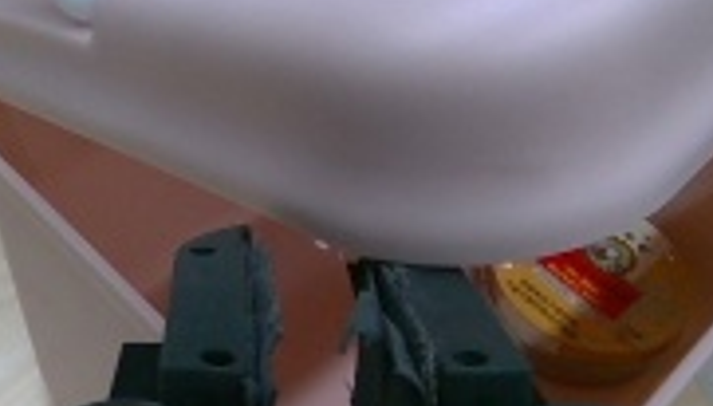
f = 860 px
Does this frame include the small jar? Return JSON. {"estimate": true}
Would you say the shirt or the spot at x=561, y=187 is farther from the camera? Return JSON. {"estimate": null}
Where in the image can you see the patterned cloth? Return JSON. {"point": null}
